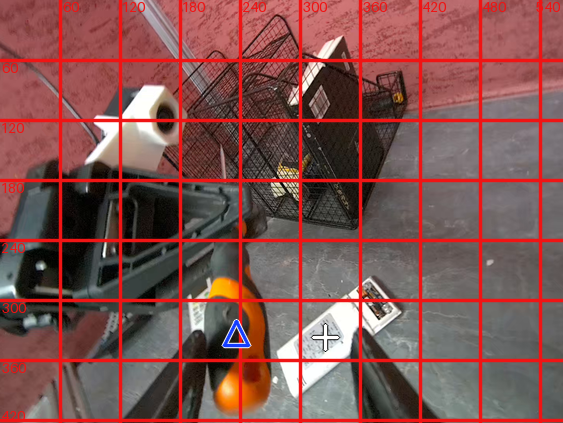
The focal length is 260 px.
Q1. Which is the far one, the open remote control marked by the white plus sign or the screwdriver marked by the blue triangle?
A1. the open remote control

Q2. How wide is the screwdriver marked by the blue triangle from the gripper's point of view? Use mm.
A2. around 24 mm

